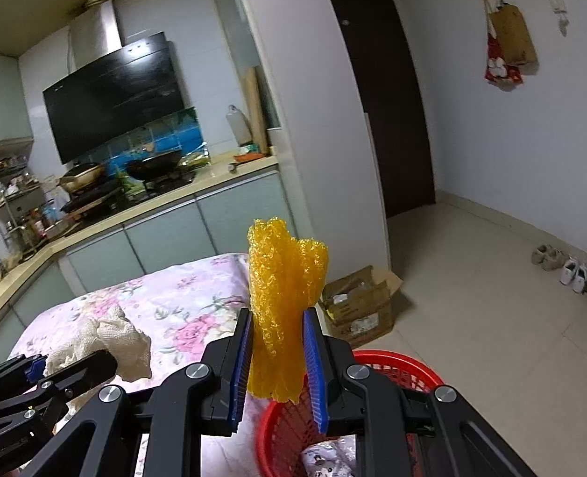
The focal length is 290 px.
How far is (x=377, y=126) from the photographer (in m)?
1.933

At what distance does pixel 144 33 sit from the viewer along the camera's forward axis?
48.87 inches

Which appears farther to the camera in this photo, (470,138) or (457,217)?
(457,217)

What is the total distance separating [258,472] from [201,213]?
3.675 feet

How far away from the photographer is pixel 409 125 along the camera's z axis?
78.18 inches

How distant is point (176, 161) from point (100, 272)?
676 millimetres

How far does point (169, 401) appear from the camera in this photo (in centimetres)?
5.9

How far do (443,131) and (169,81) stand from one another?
1.927 m

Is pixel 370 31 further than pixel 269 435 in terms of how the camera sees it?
Yes

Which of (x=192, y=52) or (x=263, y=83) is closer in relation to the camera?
(x=263, y=83)

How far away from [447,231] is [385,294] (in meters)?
1.017

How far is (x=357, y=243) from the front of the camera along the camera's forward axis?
1157 millimetres

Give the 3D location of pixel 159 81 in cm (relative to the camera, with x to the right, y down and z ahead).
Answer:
(-73.2, -89.2, 130.8)

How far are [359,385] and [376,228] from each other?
44.80 inches

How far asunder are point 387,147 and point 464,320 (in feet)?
4.592

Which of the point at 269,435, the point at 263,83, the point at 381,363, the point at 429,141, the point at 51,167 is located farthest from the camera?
the point at 429,141

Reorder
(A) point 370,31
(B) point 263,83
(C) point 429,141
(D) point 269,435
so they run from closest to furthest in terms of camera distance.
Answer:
(D) point 269,435 < (B) point 263,83 < (A) point 370,31 < (C) point 429,141

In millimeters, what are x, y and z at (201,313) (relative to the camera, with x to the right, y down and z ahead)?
(-153, 126, 452)

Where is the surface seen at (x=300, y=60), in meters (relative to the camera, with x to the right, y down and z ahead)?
(0.033, -0.613, 0.851)

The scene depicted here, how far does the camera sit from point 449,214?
1988 millimetres

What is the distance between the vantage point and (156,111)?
1.372 metres

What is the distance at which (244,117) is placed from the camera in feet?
5.092

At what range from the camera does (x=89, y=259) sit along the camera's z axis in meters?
1.114
